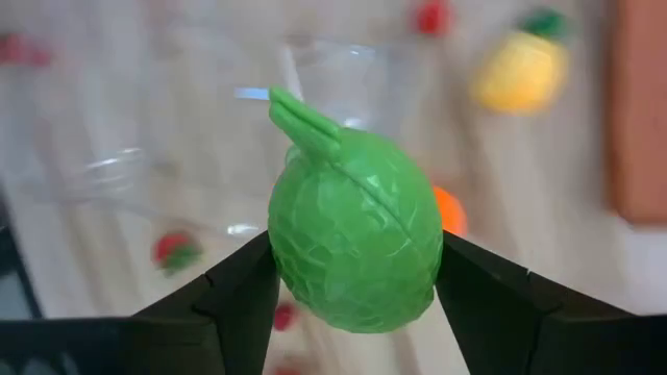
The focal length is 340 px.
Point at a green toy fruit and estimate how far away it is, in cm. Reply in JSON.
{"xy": [355, 229], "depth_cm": 7.6}
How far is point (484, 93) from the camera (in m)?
0.243
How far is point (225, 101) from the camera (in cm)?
31.2
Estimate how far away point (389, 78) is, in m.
0.282
